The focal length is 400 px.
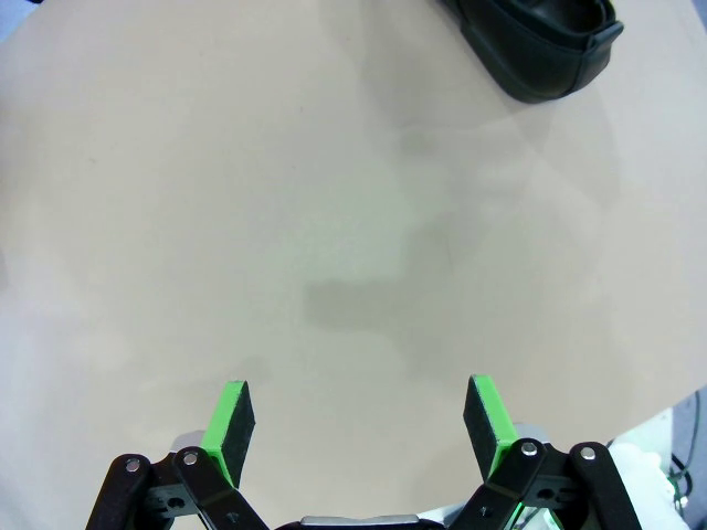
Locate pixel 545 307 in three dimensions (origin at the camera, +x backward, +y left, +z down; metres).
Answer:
(-0.264, -0.138, 0.024)

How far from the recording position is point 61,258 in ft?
0.942

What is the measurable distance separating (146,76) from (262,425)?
0.291 meters

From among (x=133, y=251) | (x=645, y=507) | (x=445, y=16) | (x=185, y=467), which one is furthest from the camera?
(x=645, y=507)

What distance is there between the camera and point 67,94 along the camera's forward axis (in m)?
0.261

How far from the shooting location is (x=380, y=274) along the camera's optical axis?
0.269 meters

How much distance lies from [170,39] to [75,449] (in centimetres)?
41.1

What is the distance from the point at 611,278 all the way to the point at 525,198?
9.4 centimetres

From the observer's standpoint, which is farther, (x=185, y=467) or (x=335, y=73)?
(x=335, y=73)

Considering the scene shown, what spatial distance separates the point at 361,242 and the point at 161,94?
189mm

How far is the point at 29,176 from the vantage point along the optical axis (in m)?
0.277

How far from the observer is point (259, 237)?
0.271 metres

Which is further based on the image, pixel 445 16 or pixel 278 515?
pixel 278 515

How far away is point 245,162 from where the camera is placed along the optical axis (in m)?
0.262

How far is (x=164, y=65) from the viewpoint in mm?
253

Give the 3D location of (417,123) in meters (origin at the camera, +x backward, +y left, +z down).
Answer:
(-0.249, -0.042, -0.100)

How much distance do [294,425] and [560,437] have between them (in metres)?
0.220

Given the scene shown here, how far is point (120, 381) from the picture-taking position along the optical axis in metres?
0.303

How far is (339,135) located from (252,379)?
18.9 centimetres

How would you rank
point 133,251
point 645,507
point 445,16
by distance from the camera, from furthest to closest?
point 645,507 > point 133,251 > point 445,16

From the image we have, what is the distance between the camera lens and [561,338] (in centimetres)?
26.7

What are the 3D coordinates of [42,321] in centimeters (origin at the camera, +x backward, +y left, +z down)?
(-30.1, 30.0, 4.7)
